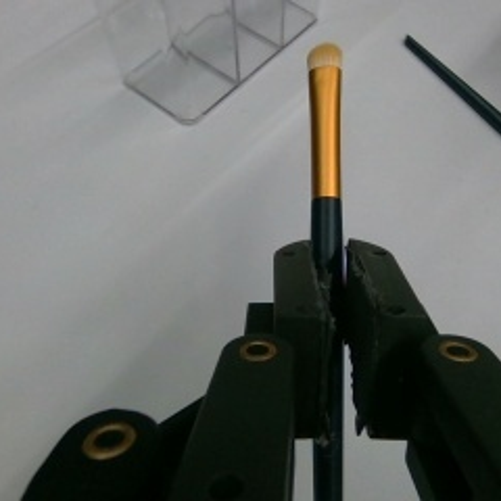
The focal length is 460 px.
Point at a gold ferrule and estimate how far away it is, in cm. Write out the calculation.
Position in the image: (324, 78)
Edges: (325, 67), (325, 197)
Apparent size = 197 - 67 = 130 px
True size ≈ 2.7 cm
Depth = focal length * true size / apparent size = 460 * 2.7 / 130 = 9.6 cm
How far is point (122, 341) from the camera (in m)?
0.21
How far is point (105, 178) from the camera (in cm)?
24.4
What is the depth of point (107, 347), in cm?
20.4
